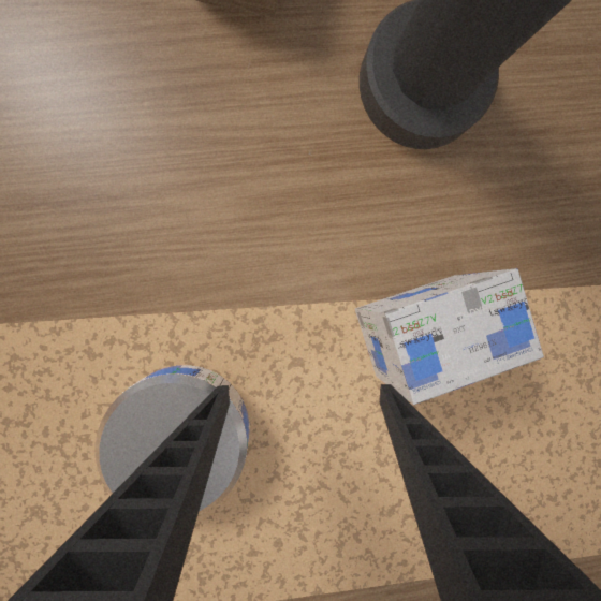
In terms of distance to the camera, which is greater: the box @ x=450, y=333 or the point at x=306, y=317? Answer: My answer is the point at x=306, y=317.
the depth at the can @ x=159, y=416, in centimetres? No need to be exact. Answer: 19 cm, roughly.
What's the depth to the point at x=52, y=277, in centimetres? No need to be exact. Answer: Somewhere near 22 cm.
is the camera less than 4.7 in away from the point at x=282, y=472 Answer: No
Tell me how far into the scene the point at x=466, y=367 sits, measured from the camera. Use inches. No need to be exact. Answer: I'd say 7 in.
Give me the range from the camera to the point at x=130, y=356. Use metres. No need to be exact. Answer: It's roughly 0.23 m from the lens.
